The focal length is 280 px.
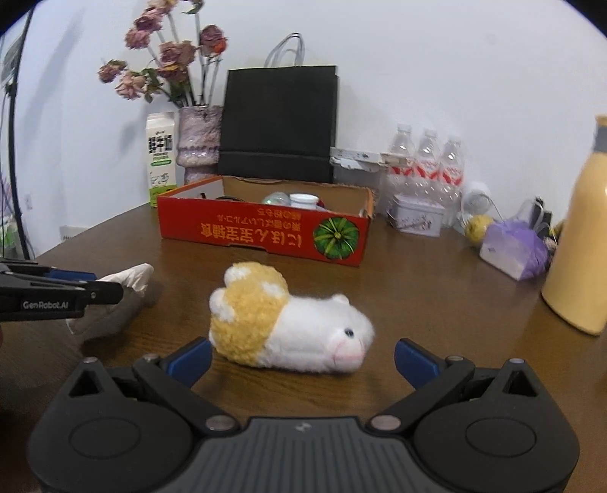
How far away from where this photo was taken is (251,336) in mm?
176

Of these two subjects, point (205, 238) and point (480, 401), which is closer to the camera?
point (480, 401)

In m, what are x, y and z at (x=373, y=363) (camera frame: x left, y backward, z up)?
(-0.056, -0.218, -0.073)

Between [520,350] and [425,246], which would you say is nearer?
[520,350]

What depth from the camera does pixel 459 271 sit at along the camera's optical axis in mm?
396

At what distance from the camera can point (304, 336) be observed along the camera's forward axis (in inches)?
6.97

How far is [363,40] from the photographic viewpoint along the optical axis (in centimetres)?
49.1

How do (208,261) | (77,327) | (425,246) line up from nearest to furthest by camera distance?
(77,327) → (208,261) → (425,246)

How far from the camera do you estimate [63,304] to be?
125 mm

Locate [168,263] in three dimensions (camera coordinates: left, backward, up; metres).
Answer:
(0.182, -0.344, 0.013)

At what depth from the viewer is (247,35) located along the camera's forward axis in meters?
0.526

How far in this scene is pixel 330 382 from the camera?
7.71 inches

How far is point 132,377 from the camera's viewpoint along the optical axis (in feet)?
0.244

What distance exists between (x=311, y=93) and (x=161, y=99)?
0.491m

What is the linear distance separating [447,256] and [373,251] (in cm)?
13.9

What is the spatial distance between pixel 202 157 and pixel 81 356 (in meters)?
0.526

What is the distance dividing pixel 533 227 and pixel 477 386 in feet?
2.300

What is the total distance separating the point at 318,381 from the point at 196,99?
0.698 meters

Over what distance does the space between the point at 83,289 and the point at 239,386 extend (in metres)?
0.129

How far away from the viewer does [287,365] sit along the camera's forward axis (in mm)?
187

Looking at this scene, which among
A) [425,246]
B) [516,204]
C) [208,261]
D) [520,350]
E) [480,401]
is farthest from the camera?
[516,204]

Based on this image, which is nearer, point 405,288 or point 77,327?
point 77,327

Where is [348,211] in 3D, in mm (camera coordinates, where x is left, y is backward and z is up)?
(-90, -565, 127)
